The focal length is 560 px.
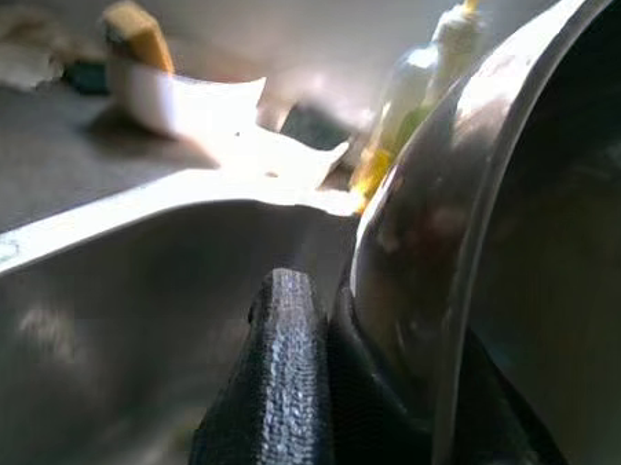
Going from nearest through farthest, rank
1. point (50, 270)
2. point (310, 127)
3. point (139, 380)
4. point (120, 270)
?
point (50, 270), point (120, 270), point (139, 380), point (310, 127)

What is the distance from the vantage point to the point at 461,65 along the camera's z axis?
38.3 centimetres

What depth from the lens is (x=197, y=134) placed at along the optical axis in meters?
0.450

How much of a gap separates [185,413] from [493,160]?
42.8 centimetres

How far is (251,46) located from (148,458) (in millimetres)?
364

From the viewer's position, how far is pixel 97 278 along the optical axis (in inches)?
12.75

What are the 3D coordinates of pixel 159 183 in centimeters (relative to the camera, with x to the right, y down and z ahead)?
(-10.4, -3.4, 38.5)

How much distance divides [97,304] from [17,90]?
0.241m

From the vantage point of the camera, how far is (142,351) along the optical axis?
1.287ft

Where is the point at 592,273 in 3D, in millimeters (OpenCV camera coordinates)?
(76, 11, 152)

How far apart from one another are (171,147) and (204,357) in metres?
0.169

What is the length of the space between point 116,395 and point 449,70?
325 millimetres

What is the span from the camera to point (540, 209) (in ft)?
0.471

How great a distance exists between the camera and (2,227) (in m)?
0.292

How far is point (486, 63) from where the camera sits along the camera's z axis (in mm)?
80

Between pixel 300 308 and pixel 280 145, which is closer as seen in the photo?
pixel 300 308

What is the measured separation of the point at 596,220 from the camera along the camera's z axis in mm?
151

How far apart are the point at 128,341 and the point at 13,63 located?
297 mm

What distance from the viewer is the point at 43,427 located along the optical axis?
1.100 feet

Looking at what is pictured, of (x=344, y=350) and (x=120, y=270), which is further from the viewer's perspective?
(x=120, y=270)

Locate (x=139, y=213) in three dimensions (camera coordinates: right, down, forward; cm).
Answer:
(-10.5, -1.1, 34.3)

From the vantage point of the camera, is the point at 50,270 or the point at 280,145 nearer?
the point at 50,270

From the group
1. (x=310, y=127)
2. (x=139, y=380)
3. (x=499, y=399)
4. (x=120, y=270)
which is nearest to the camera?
(x=499, y=399)
